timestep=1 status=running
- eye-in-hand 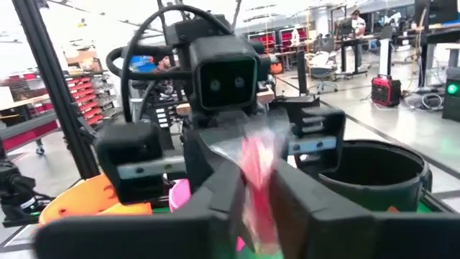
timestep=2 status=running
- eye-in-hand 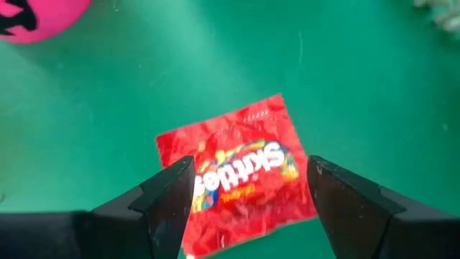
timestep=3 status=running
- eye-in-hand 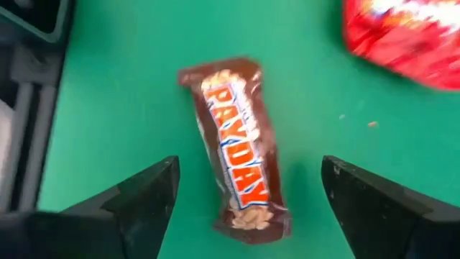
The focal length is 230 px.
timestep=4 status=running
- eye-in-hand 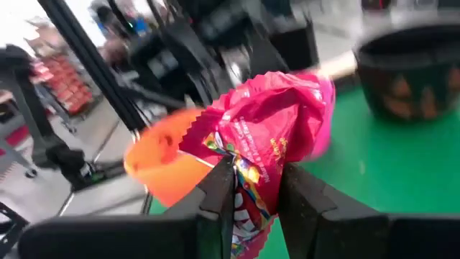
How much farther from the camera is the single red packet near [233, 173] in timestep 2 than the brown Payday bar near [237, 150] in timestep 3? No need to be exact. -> 1 in
